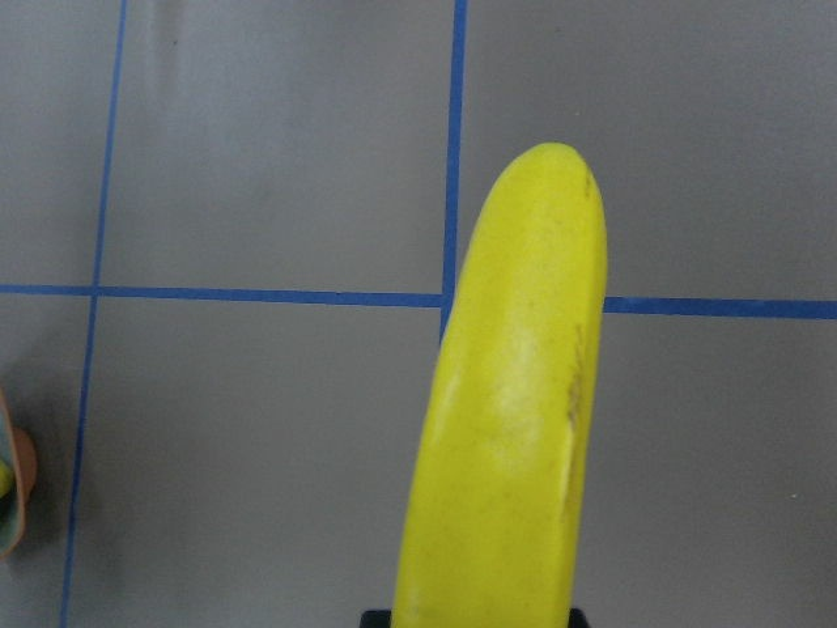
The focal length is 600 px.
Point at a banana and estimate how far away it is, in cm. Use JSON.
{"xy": [487, 561], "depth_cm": 11.9}
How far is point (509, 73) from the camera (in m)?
0.429
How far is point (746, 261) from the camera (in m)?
0.345
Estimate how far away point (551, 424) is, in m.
0.127
